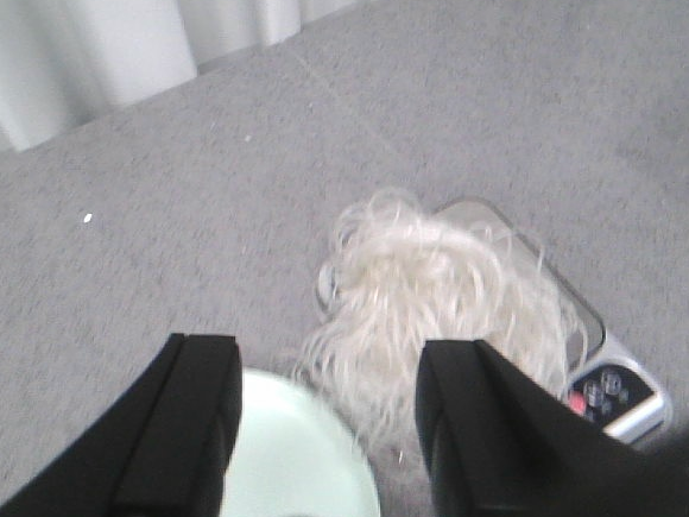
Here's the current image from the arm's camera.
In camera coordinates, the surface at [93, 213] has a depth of 0.471 metres.
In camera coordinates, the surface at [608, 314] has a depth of 0.424 metres.
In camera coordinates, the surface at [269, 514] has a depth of 0.345 metres.
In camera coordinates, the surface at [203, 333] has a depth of 0.423 metres.
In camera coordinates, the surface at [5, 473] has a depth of 0.360 metres.
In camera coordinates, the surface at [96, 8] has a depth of 0.478 metres.
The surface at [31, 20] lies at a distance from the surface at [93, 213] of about 0.163 metres.
